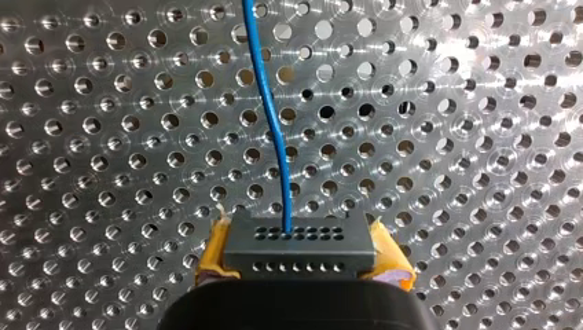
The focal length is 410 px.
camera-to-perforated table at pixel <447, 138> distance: 216 mm
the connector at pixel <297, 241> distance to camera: 116 mm
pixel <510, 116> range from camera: 210 mm
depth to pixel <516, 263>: 235 mm
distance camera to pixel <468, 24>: 197 mm
